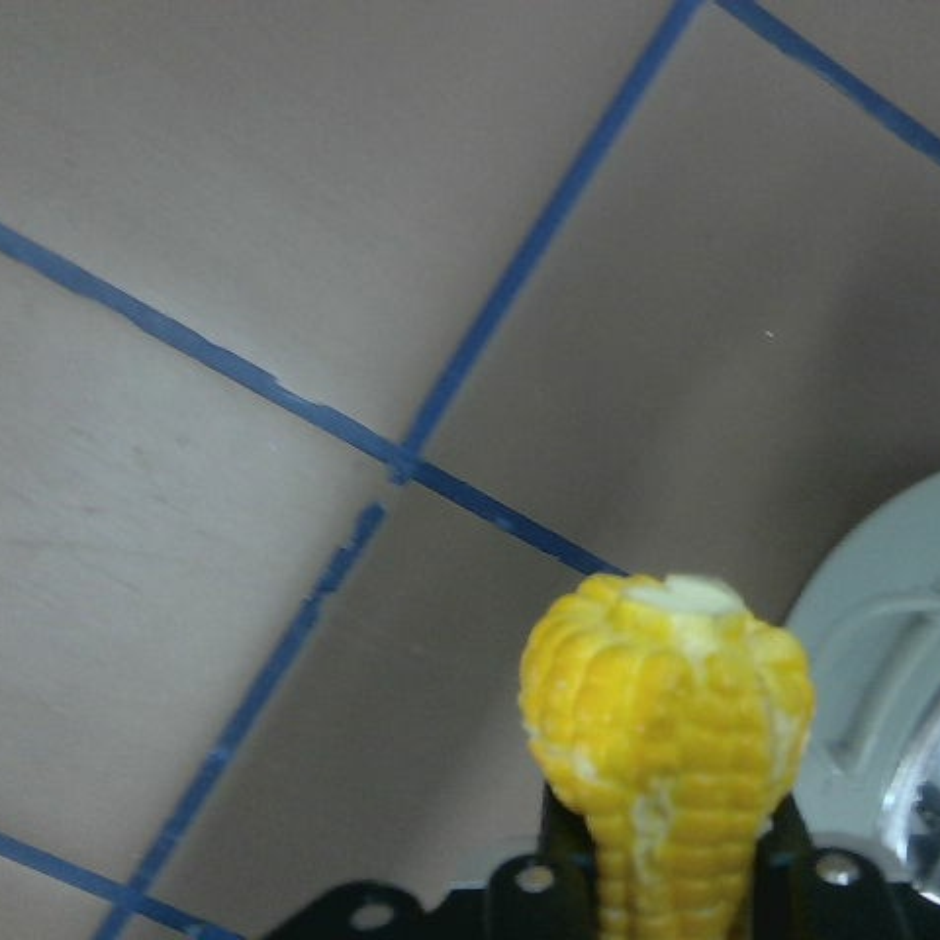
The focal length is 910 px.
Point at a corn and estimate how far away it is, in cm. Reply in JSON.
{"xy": [666, 704], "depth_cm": 12.1}
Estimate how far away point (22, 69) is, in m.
0.327
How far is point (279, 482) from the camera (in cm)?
37.7
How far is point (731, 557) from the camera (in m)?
0.421
